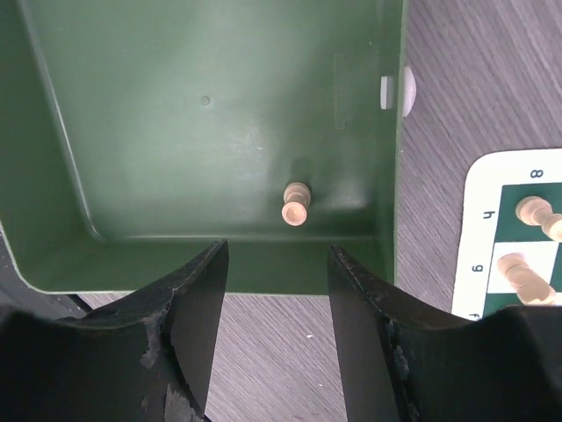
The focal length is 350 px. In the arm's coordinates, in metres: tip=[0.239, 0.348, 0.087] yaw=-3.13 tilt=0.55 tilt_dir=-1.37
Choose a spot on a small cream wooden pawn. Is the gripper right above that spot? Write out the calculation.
Small cream wooden pawn: pixel (297, 192)
Where the gripper would land: (285, 219)
Gap right in the image ≈ 0.005 m
Gap up in the image ≈ 0.010 m
Image right, in the arm's axes = (cos(yaw), sin(yaw)) = (cos(-3.13), sin(-3.13)) = (-1.000, -0.012)
Image up, in the arm's axes = (-sin(yaw), cos(yaw)) = (0.012, -1.000)
Move = gap right * image right + gap up * image up = 0.005 * (-1.000, -0.012) + 0.010 * (0.012, -1.000) = (-0.005, -0.010) m
New position = tip + move = (0.239, 0.348) + (-0.005, -0.010) = (0.234, 0.338) m
Distance to move = sqrt((-0.005)^2 + (-0.010)^2) = 0.011 m
Lined up (within 0.02 m)? 0.011 < 0.02, so yes
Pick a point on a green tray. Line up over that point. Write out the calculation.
Green tray: pixel (161, 122)
Where the gripper would land: (285, 219)
Gap right in the image ≈ -0.077 m
Gap up in the image ≈ 0.047 m
Image right, in the arm's axes = (cos(yaw), sin(yaw)) = (cos(-3.13), sin(-3.13)) = (-1.000, -0.012)
Image up, in the arm's axes = (-sin(yaw), cos(yaw)) = (0.012, -1.000)
Move = gap right * image right + gap up * image up = -0.077 * (-1.000, -0.012) + 0.047 * (0.012, -1.000) = (0.078, -0.046) m
New position = tip + move = (0.239, 0.348) + (0.078, -0.046) = (0.317, 0.302) m
Distance to move = sqrt(0.078^2 + (-0.046)^2) = 0.091 m
Lined up before moving (within 0.02 m)? 0.091 >= 0.02, so no
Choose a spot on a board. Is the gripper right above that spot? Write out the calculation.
Board: pixel (504, 178)
Where the gripper would land: (285, 219)
Gap right in the image ≈ 0.121 m
Gap up in the image ≈ 0.022 m
Image right, in the arm's axes = (cos(yaw), sin(yaw)) = (cos(-3.13), sin(-3.13)) = (-1.000, -0.012)
Image up, in the arm's axes = (-sin(yaw), cos(yaw)) = (0.012, -1.000)
Move = gap right * image right + gap up * image up = 0.121 * (-1.000, -0.012) + 0.022 * (0.012, -1.000) = (-0.121, -0.023) m
New position = tip + move = (0.239, 0.348) + (-0.121, -0.023) = (0.118, 0.325) m
Distance to move = sqrt((-0.121)^2 + (-0.023)^2) = 0.123 m
Lined up (within 0.02 m)? 0.123 >= 0.02, so no
